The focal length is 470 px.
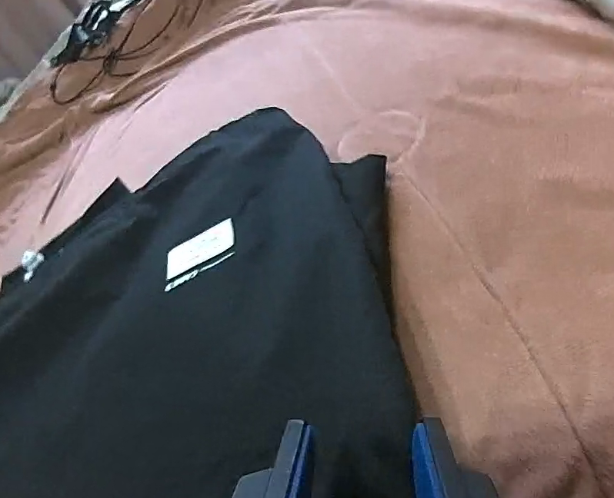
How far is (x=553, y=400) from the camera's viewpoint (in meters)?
0.149

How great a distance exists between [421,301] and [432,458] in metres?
0.112

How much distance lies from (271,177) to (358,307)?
107mm

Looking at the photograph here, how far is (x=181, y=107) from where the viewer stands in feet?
1.612

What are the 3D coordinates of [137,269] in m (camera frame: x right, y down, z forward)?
(-0.101, 0.010, 0.269)

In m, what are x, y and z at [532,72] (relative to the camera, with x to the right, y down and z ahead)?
(0.136, -0.115, 0.259)

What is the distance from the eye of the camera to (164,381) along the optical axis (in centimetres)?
20.4

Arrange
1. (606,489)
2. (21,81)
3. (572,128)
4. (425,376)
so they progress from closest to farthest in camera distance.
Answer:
(606,489), (425,376), (572,128), (21,81)

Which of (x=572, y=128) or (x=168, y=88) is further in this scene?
(x=168, y=88)

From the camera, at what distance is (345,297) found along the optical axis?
0.186 meters

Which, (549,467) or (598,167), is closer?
(549,467)

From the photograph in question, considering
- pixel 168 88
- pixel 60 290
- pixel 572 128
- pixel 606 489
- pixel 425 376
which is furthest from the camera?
pixel 168 88

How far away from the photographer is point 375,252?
219 mm

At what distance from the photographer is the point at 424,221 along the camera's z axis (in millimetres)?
227

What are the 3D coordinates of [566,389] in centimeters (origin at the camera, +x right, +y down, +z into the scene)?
(9.4, 5.0, 14.9)

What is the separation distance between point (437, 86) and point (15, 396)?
13.62 inches

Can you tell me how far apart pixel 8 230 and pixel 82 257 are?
442 mm

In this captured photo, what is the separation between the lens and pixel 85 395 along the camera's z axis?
0.227 m

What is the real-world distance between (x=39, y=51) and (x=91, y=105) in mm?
1093

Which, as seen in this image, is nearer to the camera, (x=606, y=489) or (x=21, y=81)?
(x=606, y=489)

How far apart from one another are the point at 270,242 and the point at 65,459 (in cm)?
15.7

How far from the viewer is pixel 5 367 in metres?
0.283

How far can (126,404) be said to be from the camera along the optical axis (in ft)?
0.684
